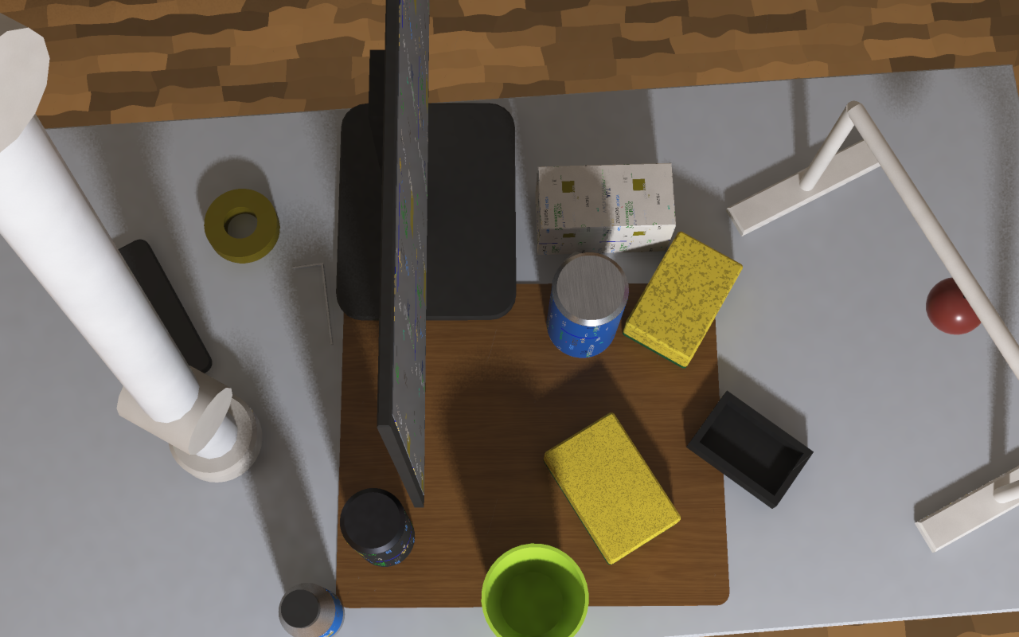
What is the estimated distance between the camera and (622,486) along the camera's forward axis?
1.14 m

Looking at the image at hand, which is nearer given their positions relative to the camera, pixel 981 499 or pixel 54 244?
pixel 54 244

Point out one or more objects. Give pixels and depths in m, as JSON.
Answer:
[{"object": "sponge", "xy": [611, 488], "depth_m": 1.143}, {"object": "ball", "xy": [950, 309], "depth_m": 1.057}]

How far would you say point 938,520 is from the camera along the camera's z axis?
1161 millimetres

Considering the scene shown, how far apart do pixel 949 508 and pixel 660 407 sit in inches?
10.80

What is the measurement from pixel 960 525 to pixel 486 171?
547mm

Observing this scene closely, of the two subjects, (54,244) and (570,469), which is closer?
(54,244)

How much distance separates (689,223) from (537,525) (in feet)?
1.07

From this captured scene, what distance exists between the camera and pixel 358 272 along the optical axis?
121.7 centimetres

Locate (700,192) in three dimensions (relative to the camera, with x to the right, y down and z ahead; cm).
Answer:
(18.7, -12.3, 125.5)

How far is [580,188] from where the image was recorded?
117.5 cm

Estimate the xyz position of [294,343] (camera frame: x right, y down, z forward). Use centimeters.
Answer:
(-20.2, 2.4, 121.0)

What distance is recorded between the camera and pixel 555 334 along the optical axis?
3.843 feet

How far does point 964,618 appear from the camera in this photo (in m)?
2.00

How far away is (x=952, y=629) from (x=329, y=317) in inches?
49.45

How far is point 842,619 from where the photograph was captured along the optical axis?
1.15 metres

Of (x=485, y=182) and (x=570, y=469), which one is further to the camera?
(x=485, y=182)

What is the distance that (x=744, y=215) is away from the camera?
1.24 m
